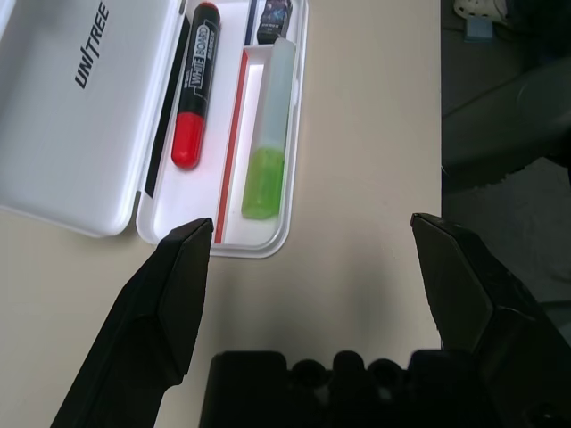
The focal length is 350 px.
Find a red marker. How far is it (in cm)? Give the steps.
Pixel: (199, 69)
Endpoints: (183, 83), (210, 87)
Apparent size = sqrt((210 - 183)^2 + (87 - 83)^2) = 27 px
True size: about 1.7 cm
Distance from the camera = focal length * true size / apparent size = 350 * 1.7 / 27 = 22.0 cm
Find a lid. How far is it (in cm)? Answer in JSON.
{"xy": [84, 69], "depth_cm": 18.2}
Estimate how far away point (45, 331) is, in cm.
19.1
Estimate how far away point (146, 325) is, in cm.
7.8
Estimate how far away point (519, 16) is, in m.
1.011
